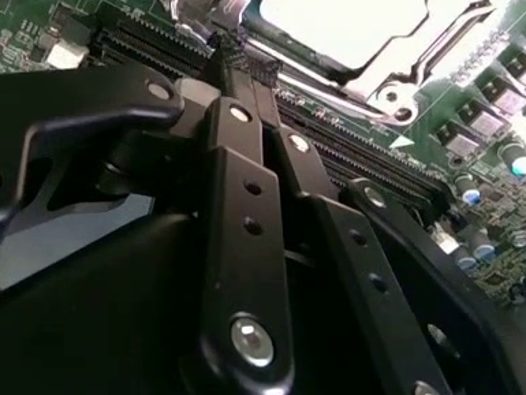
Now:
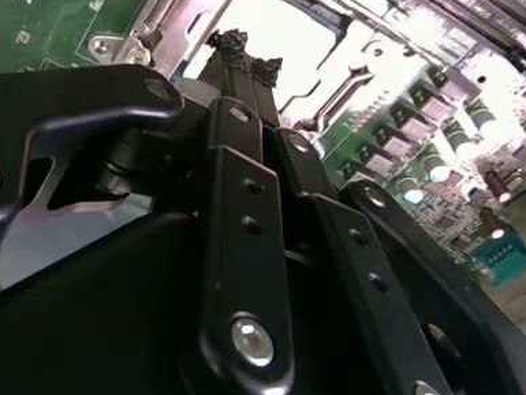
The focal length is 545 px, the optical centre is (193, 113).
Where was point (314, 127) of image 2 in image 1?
[412, 78]
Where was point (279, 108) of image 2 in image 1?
[374, 52]
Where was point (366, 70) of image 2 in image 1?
[486, 2]
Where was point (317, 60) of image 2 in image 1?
out of view
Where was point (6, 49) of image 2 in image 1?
out of view
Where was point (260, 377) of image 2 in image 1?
on the gripper
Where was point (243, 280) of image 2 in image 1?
on the gripper
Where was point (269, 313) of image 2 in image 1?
on the gripper
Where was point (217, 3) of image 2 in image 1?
out of view
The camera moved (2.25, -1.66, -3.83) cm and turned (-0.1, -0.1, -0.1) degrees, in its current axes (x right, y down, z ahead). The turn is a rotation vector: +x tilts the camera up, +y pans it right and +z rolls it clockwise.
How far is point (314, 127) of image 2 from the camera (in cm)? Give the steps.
In image 1: (412, 78)
Lens distortion: small
With the camera's turn undone = (412, 78) rotated by (0.1, 0.1, 0.1) degrees = (413, 77)
Parallax in x = 413 − 314 = 99 px
Pixels from centre = 413 − 193 = 220 px
Depth = (focal length × move right − pixels from centre × move ahead) / parallax = (545 × 2.25 − 220 × (-3.83)) / 99 = (1226.25 − (-842.6)) / 99 = 2068.85 / 99 = 20.9 cm
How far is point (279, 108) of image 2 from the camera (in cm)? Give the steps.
In image 1: (374, 52)
Lens distortion: small
With the camera's turn undone = (374, 52) rotated by (0.1, 0.1, 0.1) degrees = (375, 51)
Parallax in x = 375 − 279 = 96 px
Pixels from centre = 375 − 193 = 182 px
Depth = (focal length × move right − pixels from centre × move ahead) / parallax = (545 × 2.25 − 182 × (-3.83)) / 96 = (1226.25 − (-697.06)) / 96 = 1923.31 / 96 = 20.0 cm
